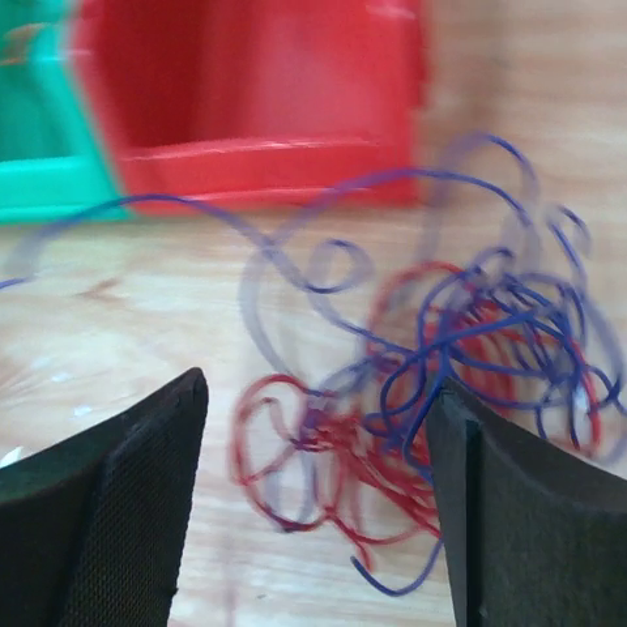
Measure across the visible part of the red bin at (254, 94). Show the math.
Real span ≈ 12.1 cm
Edges: (85, 104), (419, 104)
Span in the image = 419 - 85 = 334 px
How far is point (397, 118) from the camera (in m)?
0.184
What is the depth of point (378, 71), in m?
0.176
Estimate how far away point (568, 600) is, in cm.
6.0
